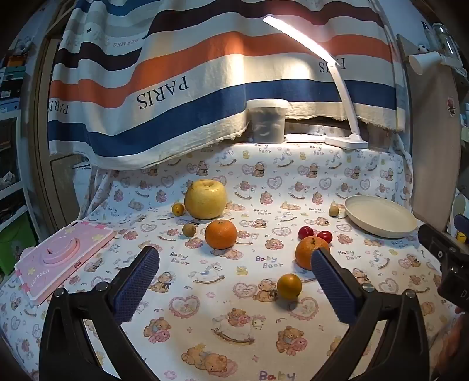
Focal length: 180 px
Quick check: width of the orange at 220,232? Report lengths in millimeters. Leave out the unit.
48
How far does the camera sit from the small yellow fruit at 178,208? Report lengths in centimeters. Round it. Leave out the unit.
38
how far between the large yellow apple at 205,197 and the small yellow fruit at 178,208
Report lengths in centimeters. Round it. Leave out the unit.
8
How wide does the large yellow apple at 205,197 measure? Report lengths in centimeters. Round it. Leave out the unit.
9
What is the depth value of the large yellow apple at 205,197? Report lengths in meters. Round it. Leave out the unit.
0.34
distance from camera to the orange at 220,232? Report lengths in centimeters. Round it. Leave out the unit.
26
